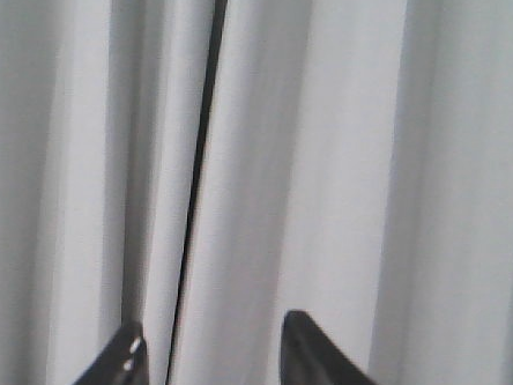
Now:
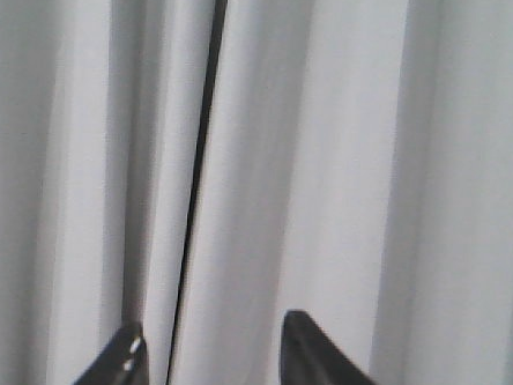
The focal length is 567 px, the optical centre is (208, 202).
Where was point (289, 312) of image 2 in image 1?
[289, 313]
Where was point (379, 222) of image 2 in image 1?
[378, 223]
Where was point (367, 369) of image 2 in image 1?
[367, 369]
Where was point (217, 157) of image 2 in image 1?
[217, 159]
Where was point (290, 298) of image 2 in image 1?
[290, 299]
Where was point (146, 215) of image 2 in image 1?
[145, 216]
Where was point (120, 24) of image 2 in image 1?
[120, 26]
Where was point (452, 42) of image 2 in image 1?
[450, 43]
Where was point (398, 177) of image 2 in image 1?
[396, 178]
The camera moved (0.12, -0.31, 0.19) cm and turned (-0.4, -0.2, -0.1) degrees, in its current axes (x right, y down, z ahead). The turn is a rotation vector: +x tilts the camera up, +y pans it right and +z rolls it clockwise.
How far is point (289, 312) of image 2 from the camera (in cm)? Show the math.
Same point in image 1: (289, 313)
Lens distortion: small
With the camera's turn undone = (289, 313) rotated by (0.4, 0.2, 0.1) degrees = (291, 309)
Disparity in y = 309 − 312 = -3 px, too small to triangulate
Depth by eye ≈ 70.1 cm
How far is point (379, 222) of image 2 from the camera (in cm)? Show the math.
Same point in image 1: (378, 223)
Lens distortion: small
With the camera's turn undone = (378, 223) rotated by (0.4, 0.2, 0.1) degrees = (380, 219)
Disparity in y = 219 − 222 = -3 px, too small to triangulate
Depth by eye ≈ 64.4 cm
